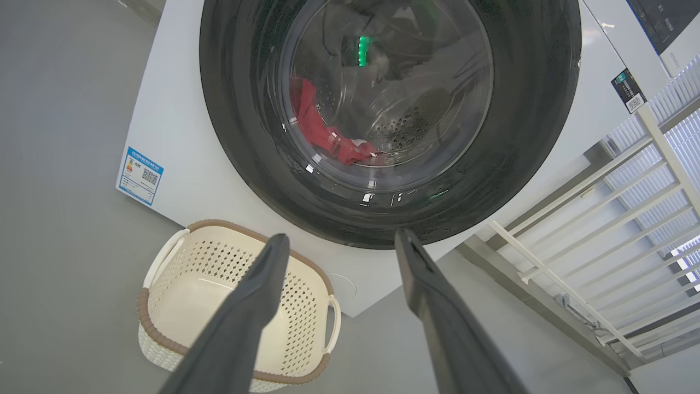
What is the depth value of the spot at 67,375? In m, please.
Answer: The spot at 67,375 sits about 0.301 m away.
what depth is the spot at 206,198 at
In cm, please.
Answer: The spot at 206,198 sits about 47.3 cm away.
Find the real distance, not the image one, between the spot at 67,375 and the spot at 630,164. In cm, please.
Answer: 185.3 cm or so.
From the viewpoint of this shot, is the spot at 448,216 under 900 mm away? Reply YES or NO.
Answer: YES
